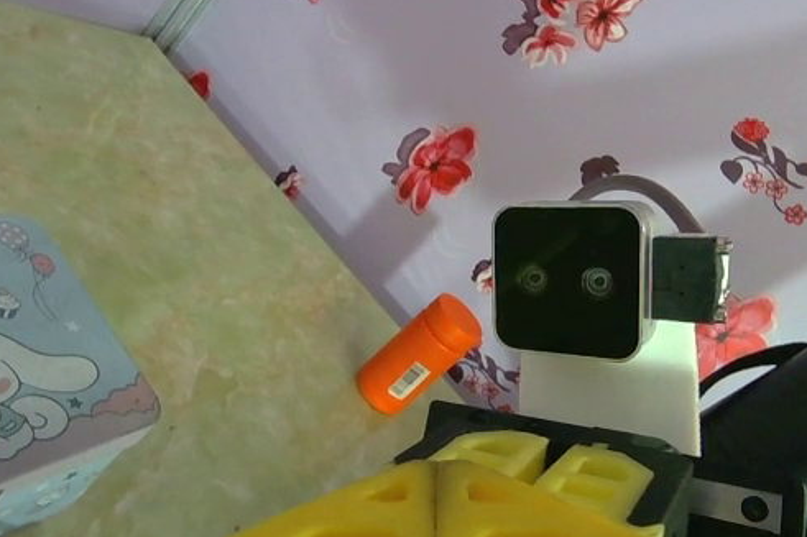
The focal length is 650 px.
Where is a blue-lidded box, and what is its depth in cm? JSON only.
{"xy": [25, 396], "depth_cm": 25.5}
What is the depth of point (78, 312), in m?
0.301
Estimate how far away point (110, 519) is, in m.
0.323
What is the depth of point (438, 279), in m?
0.759
